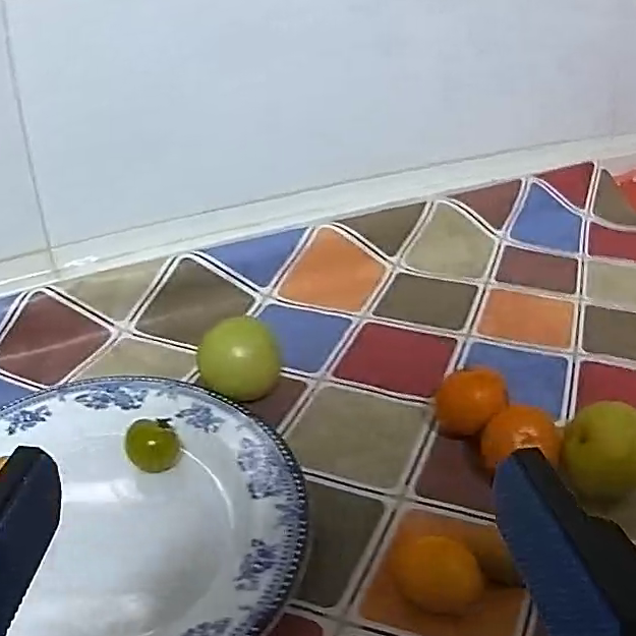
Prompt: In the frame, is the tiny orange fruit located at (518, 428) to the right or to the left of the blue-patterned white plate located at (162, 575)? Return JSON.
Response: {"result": "right"}

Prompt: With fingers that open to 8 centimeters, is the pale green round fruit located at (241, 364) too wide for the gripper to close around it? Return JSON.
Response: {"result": false}

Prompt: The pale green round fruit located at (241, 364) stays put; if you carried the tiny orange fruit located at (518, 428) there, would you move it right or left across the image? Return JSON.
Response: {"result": "left"}

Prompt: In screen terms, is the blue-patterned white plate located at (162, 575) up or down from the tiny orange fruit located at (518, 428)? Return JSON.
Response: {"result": "down"}

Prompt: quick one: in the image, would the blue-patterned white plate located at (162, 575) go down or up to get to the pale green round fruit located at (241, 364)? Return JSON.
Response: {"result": "up"}

